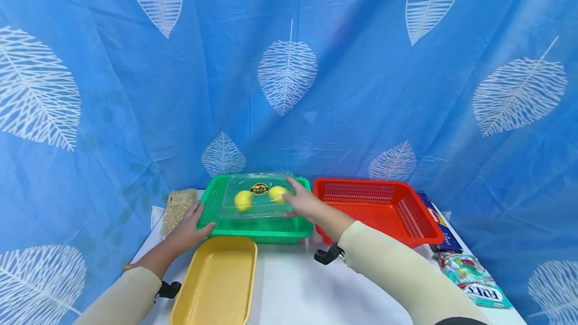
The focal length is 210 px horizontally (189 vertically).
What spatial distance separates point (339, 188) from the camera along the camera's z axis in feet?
2.576

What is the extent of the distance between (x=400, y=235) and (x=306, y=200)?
0.405m

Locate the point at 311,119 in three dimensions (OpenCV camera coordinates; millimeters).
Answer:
(80, -158, 694)

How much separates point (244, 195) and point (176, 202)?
265 mm

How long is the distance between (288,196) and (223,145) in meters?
0.330

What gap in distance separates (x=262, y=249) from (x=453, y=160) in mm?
713

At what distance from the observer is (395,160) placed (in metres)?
0.755

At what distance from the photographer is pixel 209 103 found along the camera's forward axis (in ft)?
2.054

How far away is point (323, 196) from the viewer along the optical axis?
0.811 metres

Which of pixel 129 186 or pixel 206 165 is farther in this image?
pixel 206 165

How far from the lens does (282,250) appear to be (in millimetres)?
636

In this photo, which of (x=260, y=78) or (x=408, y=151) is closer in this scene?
(x=260, y=78)

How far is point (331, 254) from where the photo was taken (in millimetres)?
447

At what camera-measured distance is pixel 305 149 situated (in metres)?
0.759

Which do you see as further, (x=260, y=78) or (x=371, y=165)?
(x=371, y=165)

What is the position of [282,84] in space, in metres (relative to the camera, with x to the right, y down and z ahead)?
(-0.012, -0.244, 0.591)

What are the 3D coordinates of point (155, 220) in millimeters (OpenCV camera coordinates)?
(-433, 211, 698)

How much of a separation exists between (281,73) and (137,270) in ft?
1.957

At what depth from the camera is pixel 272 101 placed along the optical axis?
0.618 metres

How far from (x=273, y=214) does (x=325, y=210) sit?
0.589 feet

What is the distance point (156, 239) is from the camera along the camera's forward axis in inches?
25.61
